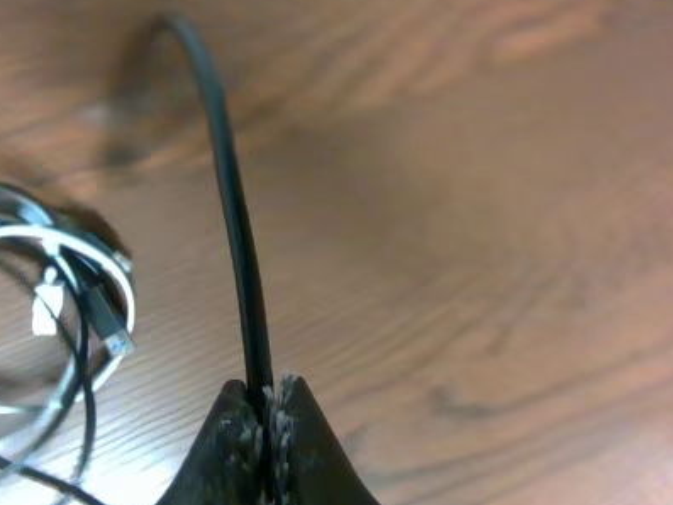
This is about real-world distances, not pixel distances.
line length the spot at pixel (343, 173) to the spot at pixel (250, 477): 281 mm.
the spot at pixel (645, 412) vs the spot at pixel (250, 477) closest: The spot at pixel (250, 477).
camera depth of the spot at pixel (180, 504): 58 mm.
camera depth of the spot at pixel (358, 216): 345 mm.
